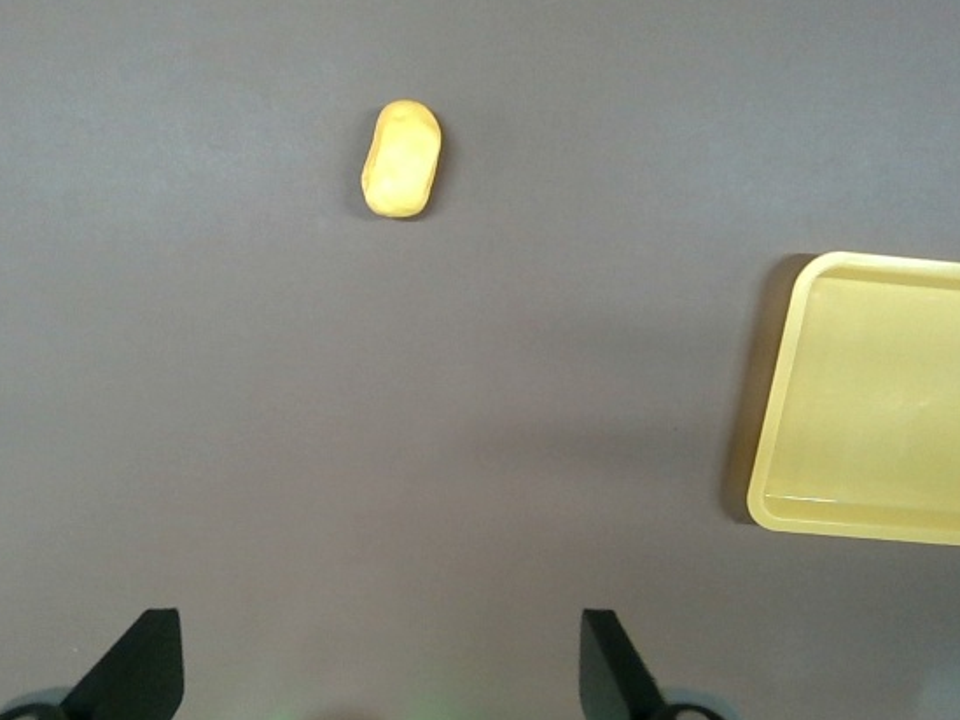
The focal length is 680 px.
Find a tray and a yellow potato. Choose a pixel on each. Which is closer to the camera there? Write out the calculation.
Tray: at (868, 444), depth ≈ 64.6 cm
Yellow potato: at (397, 173), depth ≈ 53.7 cm
Compare the depths: 53.7 < 64.6
Answer: yellow potato
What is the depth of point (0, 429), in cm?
63.6
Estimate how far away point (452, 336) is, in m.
0.618
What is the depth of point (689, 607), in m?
0.680
